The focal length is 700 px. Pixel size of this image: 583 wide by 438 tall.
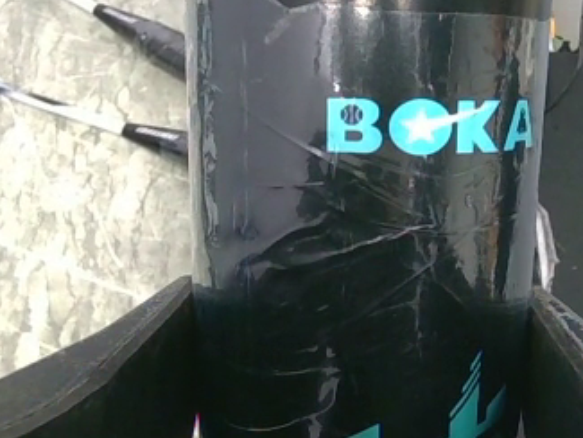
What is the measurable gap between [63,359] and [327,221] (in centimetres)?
4.2

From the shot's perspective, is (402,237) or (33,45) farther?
(33,45)

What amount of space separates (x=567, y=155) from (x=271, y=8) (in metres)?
0.36

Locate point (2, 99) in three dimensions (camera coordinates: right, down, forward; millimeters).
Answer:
(-177, -74, 463)

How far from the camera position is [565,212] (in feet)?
1.30

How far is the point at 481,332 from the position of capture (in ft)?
0.36

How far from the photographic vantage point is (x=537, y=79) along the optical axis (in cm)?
10.8

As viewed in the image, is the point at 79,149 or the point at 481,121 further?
the point at 79,149

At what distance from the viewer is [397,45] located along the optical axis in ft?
0.31

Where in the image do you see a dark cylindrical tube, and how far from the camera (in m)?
[361, 122], 0.098 m

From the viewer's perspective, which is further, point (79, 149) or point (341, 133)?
point (79, 149)

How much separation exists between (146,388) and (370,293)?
3.7cm

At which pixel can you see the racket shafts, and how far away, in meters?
[8, 90], 0.464 meters

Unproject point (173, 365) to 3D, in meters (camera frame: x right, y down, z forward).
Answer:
(-0.020, 0.025, 0.123)

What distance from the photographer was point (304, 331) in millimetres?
107

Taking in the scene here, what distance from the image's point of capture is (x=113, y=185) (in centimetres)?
42.8

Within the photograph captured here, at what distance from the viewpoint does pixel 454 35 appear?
0.314 ft

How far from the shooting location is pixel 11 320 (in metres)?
0.39

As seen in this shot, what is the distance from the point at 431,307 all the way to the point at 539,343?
2.7 cm
